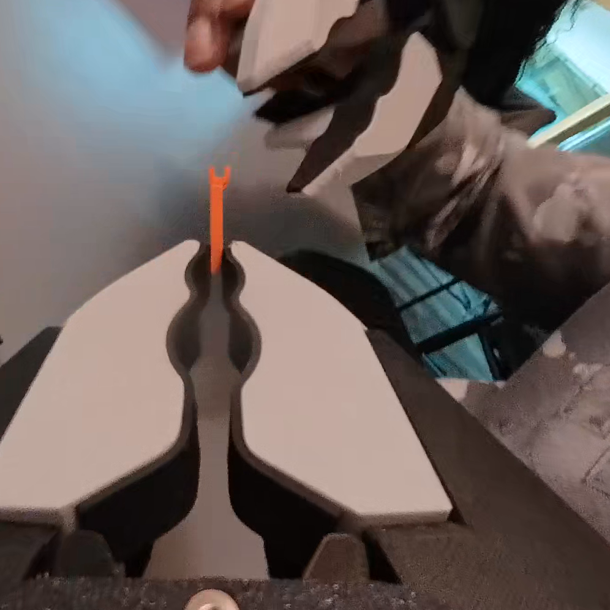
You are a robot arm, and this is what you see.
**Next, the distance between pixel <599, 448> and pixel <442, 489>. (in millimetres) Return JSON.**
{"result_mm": 306}

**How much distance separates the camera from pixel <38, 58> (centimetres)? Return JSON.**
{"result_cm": 25.2}

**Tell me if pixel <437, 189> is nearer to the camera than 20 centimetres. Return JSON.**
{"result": false}

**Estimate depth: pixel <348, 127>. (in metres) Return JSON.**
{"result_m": 0.161}

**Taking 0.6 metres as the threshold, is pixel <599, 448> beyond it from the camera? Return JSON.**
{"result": false}

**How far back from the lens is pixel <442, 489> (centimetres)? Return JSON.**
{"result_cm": 7.2}

